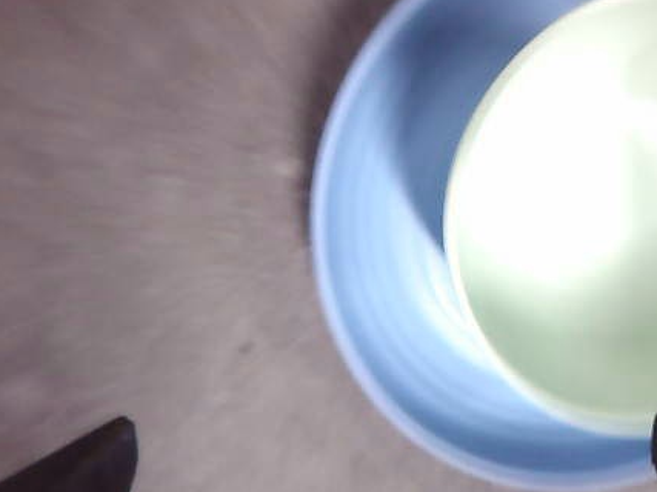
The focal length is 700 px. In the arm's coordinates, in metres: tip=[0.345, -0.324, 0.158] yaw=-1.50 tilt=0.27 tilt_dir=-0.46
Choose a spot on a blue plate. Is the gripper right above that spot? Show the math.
Blue plate: pixel (414, 83)
Going straight down, the gripper lands at: (352, 304)
Gap right in the image ≈ 0.023 m
Gap up in the image ≈ 0.078 m
Image right, in the arm's axes = (cos(yaw), sin(yaw)) = (cos(-1.50), sin(-1.50)) = (0.071, -0.997)
Image up, in the arm's axes = (-sin(yaw), cos(yaw)) = (0.997, 0.071)
Move = gap right × image right + gap up × image up = 0.023 × (0.071, -0.997) + 0.078 × (0.997, 0.071) = (0.079, -0.017) m
New position = tip + move = (0.345, -0.324) + (0.079, -0.017) = (0.424, -0.341) m
Length of the move = √(0.079² + (-0.017)²) = 0.081 m
Lined up (within 0.02 m)? 0.081 ≥ 0.02, so no
